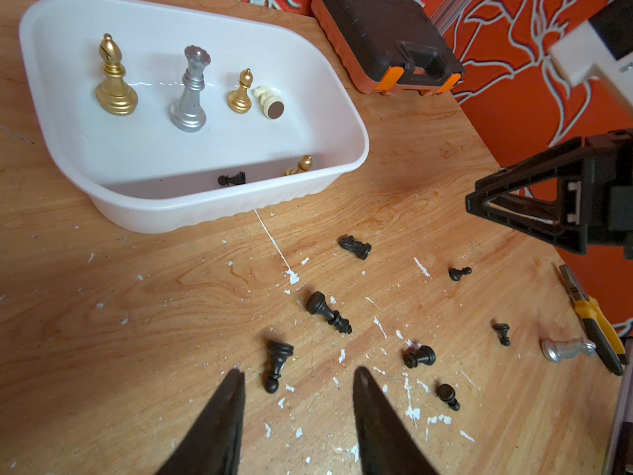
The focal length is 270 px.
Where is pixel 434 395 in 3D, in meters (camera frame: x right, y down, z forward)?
(0.112, 0.142, 0.270)

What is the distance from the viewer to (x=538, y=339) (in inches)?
15.53

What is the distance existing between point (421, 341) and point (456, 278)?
10.5 cm

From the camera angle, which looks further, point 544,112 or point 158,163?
point 544,112

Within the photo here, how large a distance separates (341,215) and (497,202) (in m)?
0.141

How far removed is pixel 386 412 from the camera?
0.075 metres

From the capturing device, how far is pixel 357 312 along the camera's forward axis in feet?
0.856

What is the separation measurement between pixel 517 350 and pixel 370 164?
289 mm

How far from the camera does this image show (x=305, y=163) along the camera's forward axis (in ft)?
0.810

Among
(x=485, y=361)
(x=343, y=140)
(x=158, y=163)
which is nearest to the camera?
(x=158, y=163)

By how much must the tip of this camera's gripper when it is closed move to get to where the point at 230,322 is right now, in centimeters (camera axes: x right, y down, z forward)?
(-5.9, 1.2, 10.3)

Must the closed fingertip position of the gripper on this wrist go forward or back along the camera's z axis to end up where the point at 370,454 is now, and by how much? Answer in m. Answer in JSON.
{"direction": "back", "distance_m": 0.018}

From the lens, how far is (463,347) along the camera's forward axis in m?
0.315

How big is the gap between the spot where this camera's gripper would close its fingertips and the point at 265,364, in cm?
11.8

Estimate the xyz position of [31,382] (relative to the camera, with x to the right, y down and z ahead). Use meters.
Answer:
(-0.156, 0.074, 0.136)

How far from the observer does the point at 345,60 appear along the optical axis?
0.412 metres

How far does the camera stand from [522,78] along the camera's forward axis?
0.573m

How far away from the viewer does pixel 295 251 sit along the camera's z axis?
0.825 ft

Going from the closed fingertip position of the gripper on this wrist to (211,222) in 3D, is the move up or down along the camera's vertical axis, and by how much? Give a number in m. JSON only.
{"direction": "up", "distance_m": 0.060}

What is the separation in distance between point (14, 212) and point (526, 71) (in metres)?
0.801

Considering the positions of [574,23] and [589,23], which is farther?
[574,23]

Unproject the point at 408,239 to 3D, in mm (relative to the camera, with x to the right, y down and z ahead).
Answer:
(111, 2, 338)

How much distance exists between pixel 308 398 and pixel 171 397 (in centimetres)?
9.8

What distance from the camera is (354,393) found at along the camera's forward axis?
0.097m

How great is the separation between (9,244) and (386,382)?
294mm

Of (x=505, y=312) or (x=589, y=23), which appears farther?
(x=505, y=312)

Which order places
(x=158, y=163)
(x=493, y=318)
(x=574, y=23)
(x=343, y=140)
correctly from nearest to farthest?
(x=158, y=163)
(x=343, y=140)
(x=493, y=318)
(x=574, y=23)
